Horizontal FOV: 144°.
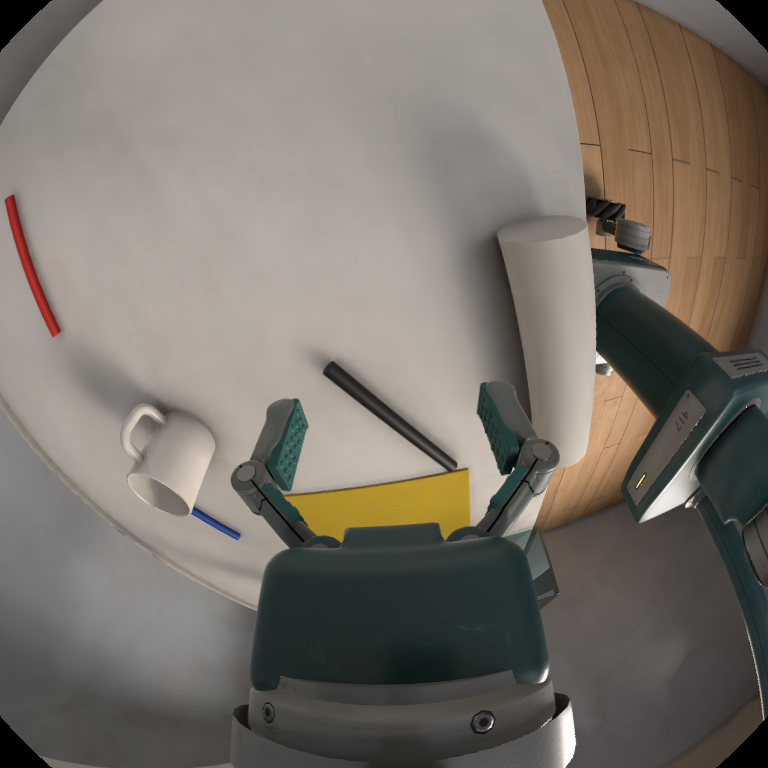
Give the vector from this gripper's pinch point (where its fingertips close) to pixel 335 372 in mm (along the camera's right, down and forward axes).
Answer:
(-41, -17, 120)

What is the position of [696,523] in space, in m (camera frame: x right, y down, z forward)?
(2.961, 1.322, 1.577)

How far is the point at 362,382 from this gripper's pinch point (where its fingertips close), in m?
0.144

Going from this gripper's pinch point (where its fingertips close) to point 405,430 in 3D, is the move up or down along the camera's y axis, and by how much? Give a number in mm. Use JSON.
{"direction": "down", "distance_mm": 35}

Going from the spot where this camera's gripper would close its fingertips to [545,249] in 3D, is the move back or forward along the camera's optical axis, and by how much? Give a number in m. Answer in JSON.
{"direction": "forward", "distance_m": 0.020}

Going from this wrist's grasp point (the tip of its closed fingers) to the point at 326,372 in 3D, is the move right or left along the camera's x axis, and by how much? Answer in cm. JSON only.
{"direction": "left", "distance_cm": 4.8}

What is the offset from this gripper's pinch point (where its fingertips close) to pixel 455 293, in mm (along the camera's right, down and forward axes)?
(50, -75, 95)

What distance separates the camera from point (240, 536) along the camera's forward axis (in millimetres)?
464

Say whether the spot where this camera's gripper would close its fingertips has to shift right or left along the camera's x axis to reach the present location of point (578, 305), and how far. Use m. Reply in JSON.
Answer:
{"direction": "right", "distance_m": 0.116}

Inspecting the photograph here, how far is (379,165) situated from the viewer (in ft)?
0.521

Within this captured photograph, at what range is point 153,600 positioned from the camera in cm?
63.9

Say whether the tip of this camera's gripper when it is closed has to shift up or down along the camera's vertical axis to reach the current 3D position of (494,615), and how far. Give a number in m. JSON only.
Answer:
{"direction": "down", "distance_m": 0.033}

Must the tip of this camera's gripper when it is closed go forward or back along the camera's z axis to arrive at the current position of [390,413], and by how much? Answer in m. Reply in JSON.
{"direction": "forward", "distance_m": 0.150}

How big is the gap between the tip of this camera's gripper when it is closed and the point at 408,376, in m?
0.141

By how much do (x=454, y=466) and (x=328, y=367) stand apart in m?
0.176

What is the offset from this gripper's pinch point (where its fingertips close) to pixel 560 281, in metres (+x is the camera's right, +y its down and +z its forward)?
(0.099, -0.067, 0.029)

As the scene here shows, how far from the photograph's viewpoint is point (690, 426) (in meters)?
0.237

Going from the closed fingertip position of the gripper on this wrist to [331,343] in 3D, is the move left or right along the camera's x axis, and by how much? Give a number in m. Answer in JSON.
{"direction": "left", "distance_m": 0.044}
